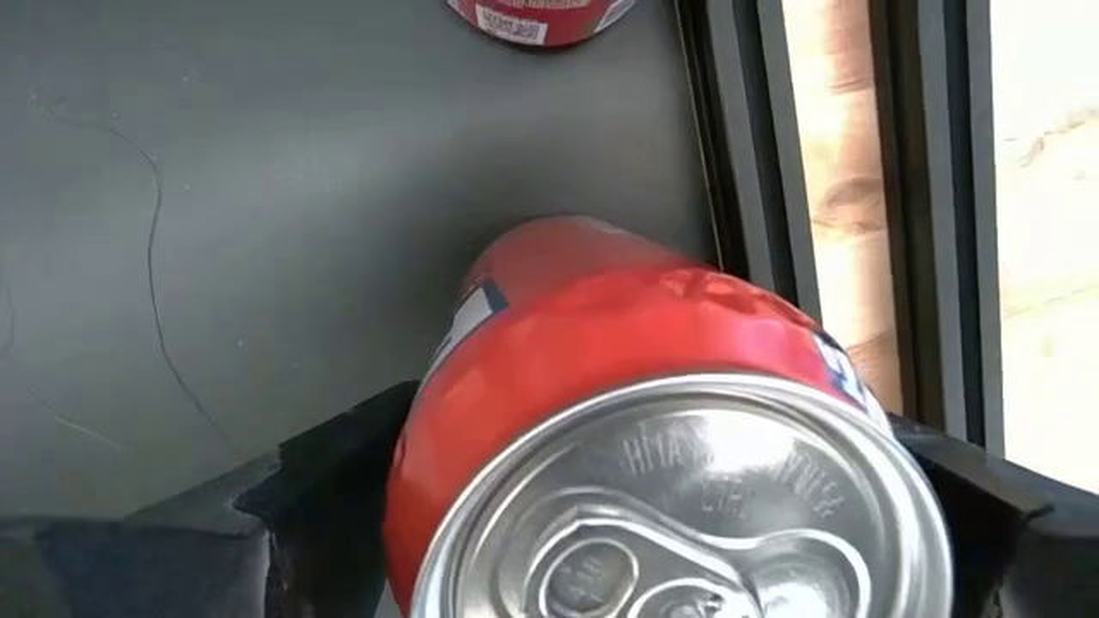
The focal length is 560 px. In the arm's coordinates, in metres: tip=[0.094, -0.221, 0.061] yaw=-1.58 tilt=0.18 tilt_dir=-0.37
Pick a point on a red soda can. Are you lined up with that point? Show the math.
Red soda can: at (655, 469)
Where the gripper would land: (611, 406)
Offset right in the picture ≈ -0.003 m
Offset up in the picture ≈ 0.011 m (measured in the arm's xy plane; from this camera angle, the point appears below the landing spot)
Picture right, in the arm's axes = (cos(yaw), sin(yaw)) = (cos(-1.58), sin(-1.58)) = (-0.009, -1.000)
Picture up, in the arm's axes = (-sin(yaw), cos(yaw)) = (1.000, -0.009)
Move = offset right * picture right + offset up * picture up = -0.003 * (-0.009, -1.000) + 0.011 * (1.000, -0.009) = (0.011, 0.003) m
Target = tip + move = (0.094, -0.221) + (0.011, 0.003) = (0.105, -0.218) m
Length of the move = sqrt(0.011^2 + 0.003^2) = 0.011 m
Lined up (within 0.02 m)? 0.011 < 0.02, so yes
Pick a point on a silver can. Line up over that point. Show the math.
Silver can: at (708, 498)
Where the gripper would land: (611, 406)
Offset right in the picture ≈ 0.003 m
Offset up in the picture ≈ 0.008 m (measured in the arm's xy plane; from this camera angle, the point appears below the landing spot)
Picture right, in the arm's axes = (cos(yaw), sin(yaw)) = (cos(-1.58), sin(-1.58)) = (-0.009, -1.000)
Picture up, in the arm's axes = (-sin(yaw), cos(yaw)) = (1.000, -0.009)
Move = offset right * picture right + offset up * picture up = 0.003 * (-0.009, -1.000) + 0.008 * (1.000, -0.009) = (0.008, -0.003) m
Target = tip + move = (0.094, -0.221) + (0.008, -0.003) = (0.102, -0.224) m
Length of the move = sqrt(0.008^2 + (-0.003)^2) = 0.009 m
Lined up already (within 0.02 m)? 0.009 < 0.02, so yes
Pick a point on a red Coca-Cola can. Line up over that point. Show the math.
Red Coca-Cola can: at (567, 26)
Where the gripper would land: (611, 406)
Offset right in the picture ≈ -0.007 m
Offset up in the picture ≈ 0.081 m
Picture right, in the arm's axes = (cos(yaw), sin(yaw)) = (cos(-1.58), sin(-1.58)) = (-0.009, -1.000)
Picture up, in the arm's axes = (-sin(yaw), cos(yaw)) = (1.000, -0.009)
Move = offset right * picture right + offset up * picture up = -0.007 * (-0.009, -1.000) + 0.081 * (1.000, -0.009) = (0.081, 0.006) m
Target = tip + move = (0.094, -0.221) + (0.081, 0.006) = (0.175, -0.215) m
Length of the move = sqrt(0.081^2 + 0.006^2) = 0.081 m
Lined up already (within 0.02 m)? 0.081 >= 0.02, so no
